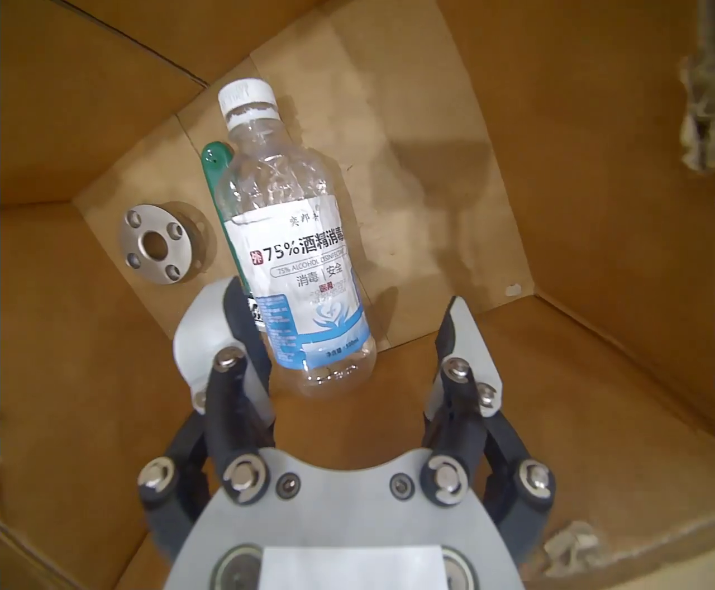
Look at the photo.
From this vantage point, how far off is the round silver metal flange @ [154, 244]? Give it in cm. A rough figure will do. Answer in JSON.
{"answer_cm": 19}
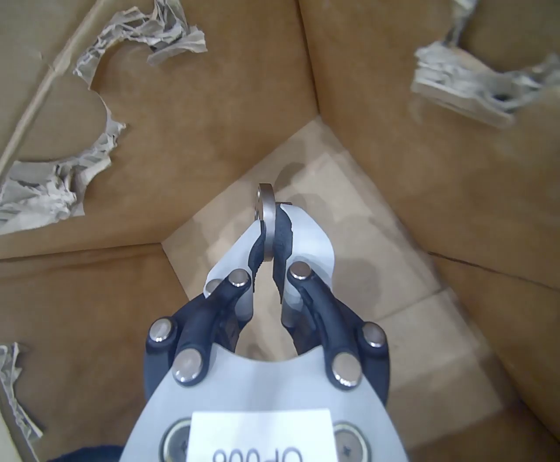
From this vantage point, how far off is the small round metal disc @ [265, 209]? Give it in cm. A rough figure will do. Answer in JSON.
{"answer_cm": 12}
